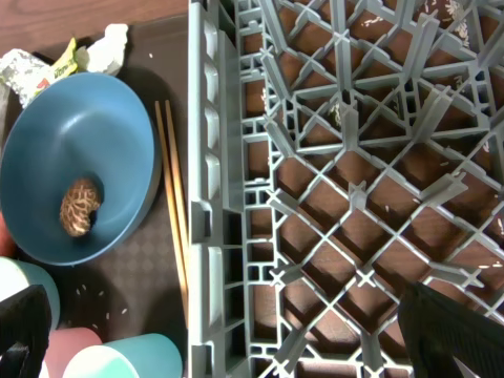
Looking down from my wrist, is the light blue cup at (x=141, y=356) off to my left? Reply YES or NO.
YES
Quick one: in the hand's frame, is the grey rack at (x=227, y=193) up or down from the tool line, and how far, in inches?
It's 2.0 inches down in the gripper's frame.
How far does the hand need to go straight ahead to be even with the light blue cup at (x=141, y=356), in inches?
That'd be 4.5 inches.
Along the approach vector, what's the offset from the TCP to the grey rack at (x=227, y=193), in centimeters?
The grey rack at (x=227, y=193) is 18.1 centimeters ahead.
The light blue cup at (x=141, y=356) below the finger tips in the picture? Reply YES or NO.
YES.
